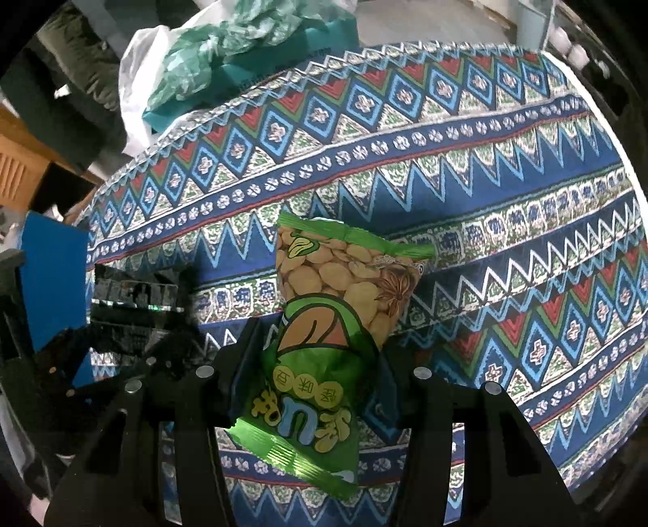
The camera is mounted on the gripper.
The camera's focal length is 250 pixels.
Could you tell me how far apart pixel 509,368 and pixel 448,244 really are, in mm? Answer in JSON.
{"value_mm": 90}
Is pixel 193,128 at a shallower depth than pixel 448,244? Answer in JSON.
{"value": false}
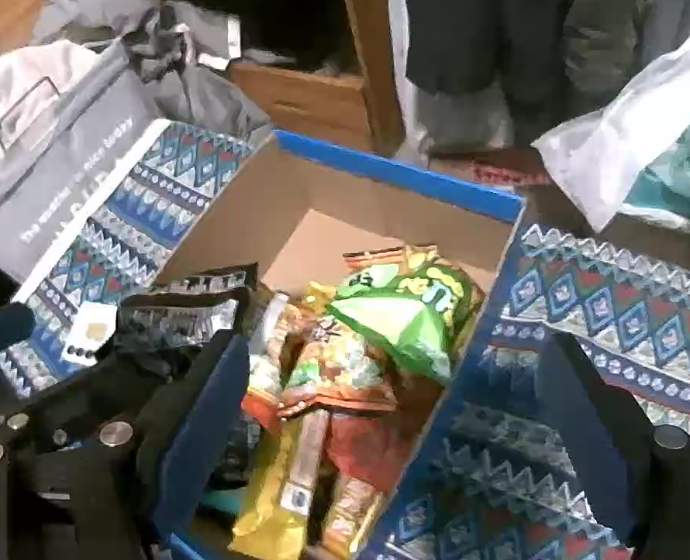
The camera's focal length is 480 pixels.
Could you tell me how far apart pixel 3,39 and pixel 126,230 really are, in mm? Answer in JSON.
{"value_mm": 809}
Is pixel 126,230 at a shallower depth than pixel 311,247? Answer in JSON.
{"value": false}
